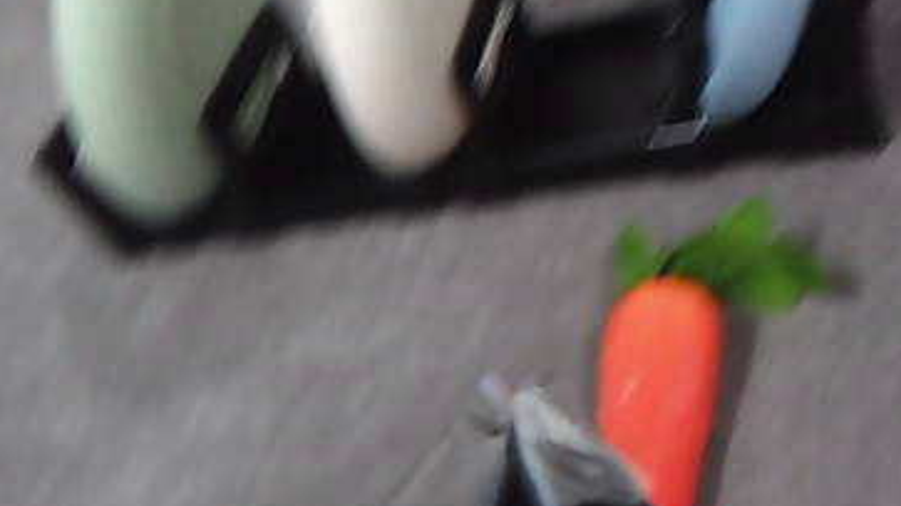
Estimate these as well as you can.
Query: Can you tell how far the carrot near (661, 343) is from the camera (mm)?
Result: 383 mm.
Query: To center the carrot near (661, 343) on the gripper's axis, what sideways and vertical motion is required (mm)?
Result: 51 mm right, 111 mm down.
